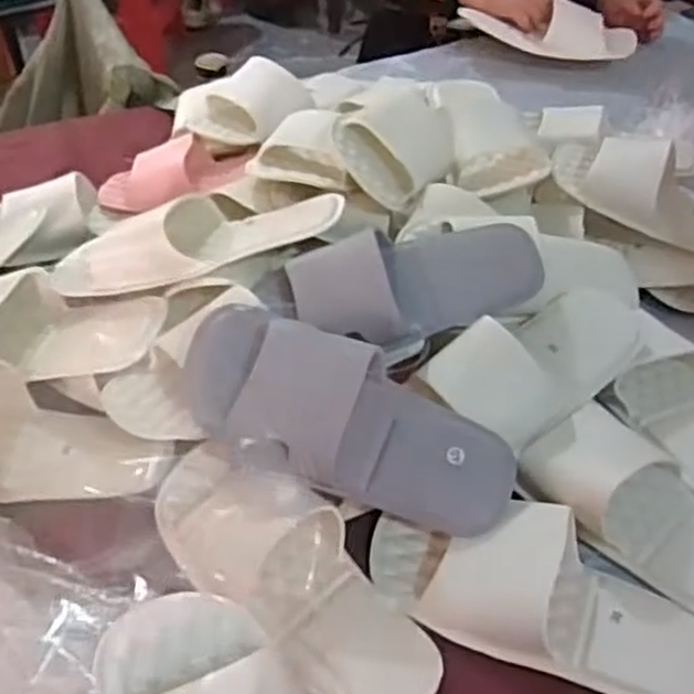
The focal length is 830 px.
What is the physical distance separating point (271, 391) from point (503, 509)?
0.624 ft

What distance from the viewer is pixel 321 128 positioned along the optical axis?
2.658 ft

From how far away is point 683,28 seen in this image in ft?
4.066

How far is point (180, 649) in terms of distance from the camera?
0.440 m

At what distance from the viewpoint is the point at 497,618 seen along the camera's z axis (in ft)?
1.844

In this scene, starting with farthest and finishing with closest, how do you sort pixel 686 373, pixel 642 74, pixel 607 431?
pixel 642 74, pixel 686 373, pixel 607 431

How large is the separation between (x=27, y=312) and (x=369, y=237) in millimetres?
310

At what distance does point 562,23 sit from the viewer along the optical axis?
112.4 centimetres

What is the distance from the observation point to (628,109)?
1039 mm

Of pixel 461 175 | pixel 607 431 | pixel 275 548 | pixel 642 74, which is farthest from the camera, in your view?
pixel 642 74

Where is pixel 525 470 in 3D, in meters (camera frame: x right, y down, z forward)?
(0.139, 0.096, 0.639)

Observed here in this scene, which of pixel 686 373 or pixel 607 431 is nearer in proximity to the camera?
pixel 607 431

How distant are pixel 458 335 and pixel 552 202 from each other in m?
0.255

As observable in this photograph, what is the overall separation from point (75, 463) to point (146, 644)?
269 millimetres

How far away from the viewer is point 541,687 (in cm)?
54.5

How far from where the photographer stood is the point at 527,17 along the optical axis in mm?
1143

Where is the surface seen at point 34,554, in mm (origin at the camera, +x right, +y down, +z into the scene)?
(-219, 146, 600)

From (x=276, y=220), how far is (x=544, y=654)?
0.417 meters

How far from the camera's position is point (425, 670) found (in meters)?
0.555

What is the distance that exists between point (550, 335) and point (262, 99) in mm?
457

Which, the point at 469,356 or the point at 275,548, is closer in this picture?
the point at 275,548

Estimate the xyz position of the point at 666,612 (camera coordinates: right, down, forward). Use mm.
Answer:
(230, 190, 589)

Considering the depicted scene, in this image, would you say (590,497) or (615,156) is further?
(615,156)
